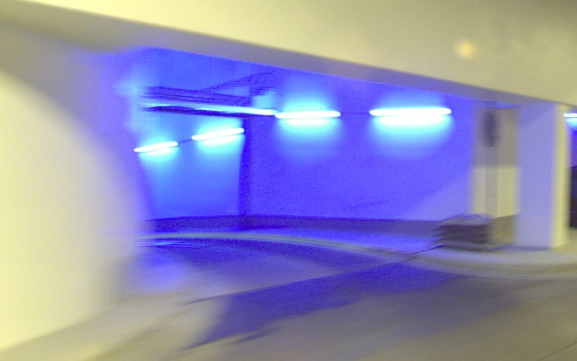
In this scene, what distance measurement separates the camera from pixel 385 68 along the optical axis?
6496 millimetres

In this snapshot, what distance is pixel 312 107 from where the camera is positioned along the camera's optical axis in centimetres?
1310

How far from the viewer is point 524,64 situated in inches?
338

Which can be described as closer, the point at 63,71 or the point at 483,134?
the point at 63,71

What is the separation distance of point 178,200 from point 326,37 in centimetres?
1122

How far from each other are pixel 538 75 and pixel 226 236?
737 cm

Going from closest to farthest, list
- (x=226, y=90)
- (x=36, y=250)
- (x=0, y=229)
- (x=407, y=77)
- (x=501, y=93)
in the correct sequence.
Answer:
(x=0, y=229) < (x=36, y=250) < (x=407, y=77) < (x=501, y=93) < (x=226, y=90)

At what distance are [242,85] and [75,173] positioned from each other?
7.98 meters

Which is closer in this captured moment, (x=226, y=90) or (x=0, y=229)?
(x=0, y=229)

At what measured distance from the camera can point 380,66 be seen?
6.37 metres

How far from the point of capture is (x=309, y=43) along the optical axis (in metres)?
5.53

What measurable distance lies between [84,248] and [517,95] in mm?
6820

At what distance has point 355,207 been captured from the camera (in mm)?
12429

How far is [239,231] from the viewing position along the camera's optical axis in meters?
13.6

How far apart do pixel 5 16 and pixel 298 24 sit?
2.45m

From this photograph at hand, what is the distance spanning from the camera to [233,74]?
41.4 ft

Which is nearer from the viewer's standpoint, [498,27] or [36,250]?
[36,250]

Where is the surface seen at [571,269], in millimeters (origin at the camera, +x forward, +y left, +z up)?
(8473, -3974, -1196)

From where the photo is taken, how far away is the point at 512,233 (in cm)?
1135

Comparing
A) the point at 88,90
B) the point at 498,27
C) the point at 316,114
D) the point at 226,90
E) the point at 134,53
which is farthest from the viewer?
the point at 226,90

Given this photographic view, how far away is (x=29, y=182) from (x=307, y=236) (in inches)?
311

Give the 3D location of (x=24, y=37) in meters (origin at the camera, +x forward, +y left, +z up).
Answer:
(4.48, 2.01, 1.05)

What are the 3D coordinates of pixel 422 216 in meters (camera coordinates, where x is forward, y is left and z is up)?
(11.44, -2.56, -0.66)
